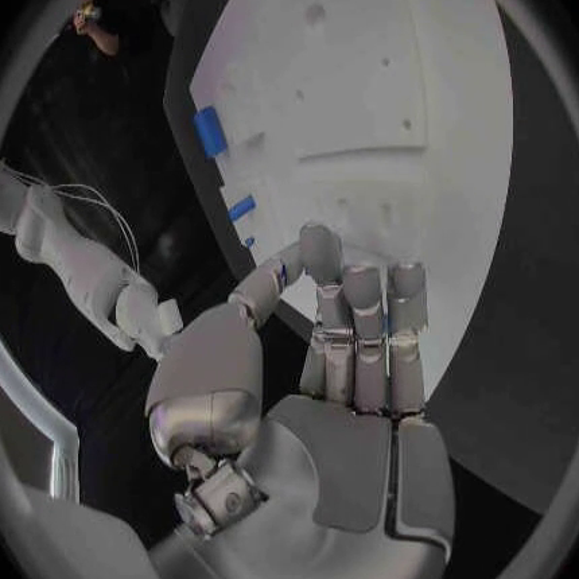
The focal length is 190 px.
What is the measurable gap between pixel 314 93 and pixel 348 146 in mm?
41

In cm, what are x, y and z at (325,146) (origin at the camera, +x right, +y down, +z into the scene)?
(2.6, -8.6, 12.0)

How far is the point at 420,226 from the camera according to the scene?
101 millimetres

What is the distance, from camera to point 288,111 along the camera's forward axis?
127mm

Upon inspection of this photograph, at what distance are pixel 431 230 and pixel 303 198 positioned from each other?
12.1cm

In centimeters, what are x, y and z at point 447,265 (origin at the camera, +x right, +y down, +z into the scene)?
(11.2, -1.4, 10.0)

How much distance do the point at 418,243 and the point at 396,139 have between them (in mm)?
58

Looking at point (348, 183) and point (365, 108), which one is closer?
point (365, 108)

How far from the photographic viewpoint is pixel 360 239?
0.146m

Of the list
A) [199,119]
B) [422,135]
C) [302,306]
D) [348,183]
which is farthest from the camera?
[302,306]

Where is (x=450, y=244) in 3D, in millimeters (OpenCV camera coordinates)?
(106, -25, 92)

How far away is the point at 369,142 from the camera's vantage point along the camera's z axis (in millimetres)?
95

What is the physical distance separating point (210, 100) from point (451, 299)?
34.2cm

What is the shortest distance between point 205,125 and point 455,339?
0.352 m

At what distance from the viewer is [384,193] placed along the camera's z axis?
0.350 feet

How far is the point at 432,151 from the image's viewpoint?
0.074 m

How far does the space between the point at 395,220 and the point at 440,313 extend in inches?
3.06

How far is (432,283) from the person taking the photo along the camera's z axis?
117mm

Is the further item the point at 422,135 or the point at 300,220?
the point at 300,220

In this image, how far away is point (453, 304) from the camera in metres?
0.109

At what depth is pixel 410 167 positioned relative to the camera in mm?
89

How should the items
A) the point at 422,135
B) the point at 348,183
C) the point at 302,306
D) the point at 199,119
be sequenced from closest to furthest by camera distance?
the point at 422,135 < the point at 348,183 < the point at 199,119 < the point at 302,306

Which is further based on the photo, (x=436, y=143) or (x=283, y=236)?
(x=283, y=236)
